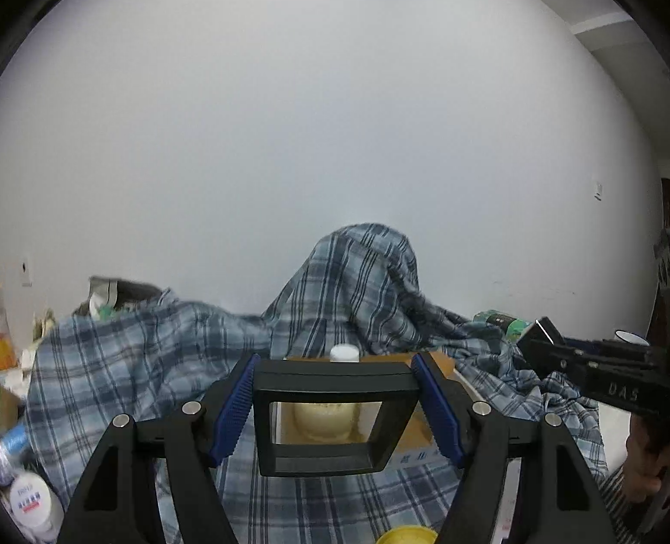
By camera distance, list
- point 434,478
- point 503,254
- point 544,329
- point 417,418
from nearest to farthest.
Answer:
1. point 544,329
2. point 434,478
3. point 417,418
4. point 503,254

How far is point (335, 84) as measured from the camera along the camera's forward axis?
18.37 inches

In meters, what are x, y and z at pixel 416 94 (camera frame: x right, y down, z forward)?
(0.187, -0.418, 0.498)

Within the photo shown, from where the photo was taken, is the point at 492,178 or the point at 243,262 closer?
the point at 243,262

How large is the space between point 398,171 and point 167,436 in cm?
57.7

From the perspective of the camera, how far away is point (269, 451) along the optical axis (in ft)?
0.35

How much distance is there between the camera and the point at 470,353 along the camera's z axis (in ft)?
1.35

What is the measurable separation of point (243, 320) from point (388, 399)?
15.05 inches

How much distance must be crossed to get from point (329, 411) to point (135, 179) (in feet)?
1.88

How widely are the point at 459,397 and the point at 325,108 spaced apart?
21.90 inches

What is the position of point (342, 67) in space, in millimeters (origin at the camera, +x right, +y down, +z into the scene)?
(16, -455, 458)

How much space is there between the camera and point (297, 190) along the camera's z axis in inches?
19.80

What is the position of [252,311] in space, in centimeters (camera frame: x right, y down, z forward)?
(-17.2, 8.1, 53.0)

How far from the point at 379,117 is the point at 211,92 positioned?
36.6 centimetres

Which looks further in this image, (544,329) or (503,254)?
(503,254)

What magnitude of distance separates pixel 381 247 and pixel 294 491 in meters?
0.34

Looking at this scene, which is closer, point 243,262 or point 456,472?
point 456,472

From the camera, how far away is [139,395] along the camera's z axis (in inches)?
9.33

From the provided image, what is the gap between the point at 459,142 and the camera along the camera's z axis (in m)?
0.54

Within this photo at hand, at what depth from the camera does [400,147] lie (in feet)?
1.71

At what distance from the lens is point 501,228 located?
610mm

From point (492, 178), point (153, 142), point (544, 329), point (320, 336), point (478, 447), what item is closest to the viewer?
point (478, 447)

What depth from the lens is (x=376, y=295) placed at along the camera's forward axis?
400 mm
